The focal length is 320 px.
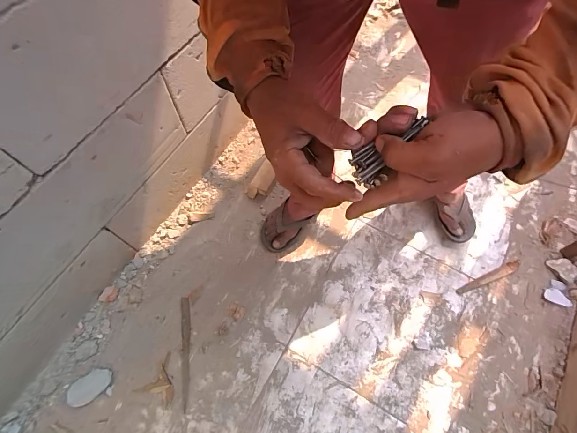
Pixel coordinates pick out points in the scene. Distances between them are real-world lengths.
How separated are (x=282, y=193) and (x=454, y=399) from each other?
685 millimetres

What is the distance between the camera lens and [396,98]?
1.168 metres

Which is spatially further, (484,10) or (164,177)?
(164,177)

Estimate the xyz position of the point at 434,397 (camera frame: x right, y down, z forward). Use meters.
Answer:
(0.348, 0.430, 0.756)

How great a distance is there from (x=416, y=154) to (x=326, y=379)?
695 mm

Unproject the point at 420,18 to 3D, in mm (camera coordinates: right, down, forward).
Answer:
(181, -272, 437)

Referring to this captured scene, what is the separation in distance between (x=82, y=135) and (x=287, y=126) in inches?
17.52

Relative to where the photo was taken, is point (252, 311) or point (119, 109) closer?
point (119, 109)

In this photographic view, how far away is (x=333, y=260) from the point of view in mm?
890

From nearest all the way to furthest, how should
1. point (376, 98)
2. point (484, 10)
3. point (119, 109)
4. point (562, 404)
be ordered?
point (484, 10), point (119, 109), point (562, 404), point (376, 98)

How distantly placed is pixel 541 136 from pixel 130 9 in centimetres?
60.7

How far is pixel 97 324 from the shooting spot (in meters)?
0.831

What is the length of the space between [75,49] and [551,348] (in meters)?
1.177

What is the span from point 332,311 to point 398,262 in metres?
0.232

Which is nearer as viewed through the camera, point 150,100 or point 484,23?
point 484,23

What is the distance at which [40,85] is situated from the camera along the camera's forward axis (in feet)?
1.471

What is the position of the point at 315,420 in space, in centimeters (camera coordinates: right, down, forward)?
(6.4, 47.3, 73.9)

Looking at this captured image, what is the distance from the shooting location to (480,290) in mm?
856

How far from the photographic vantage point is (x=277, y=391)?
764mm

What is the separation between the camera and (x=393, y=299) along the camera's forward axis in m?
0.847

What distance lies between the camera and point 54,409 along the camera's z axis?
0.776 meters

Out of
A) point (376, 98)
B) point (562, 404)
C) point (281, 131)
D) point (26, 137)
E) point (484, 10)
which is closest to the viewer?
point (281, 131)

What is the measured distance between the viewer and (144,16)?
55.4 cm
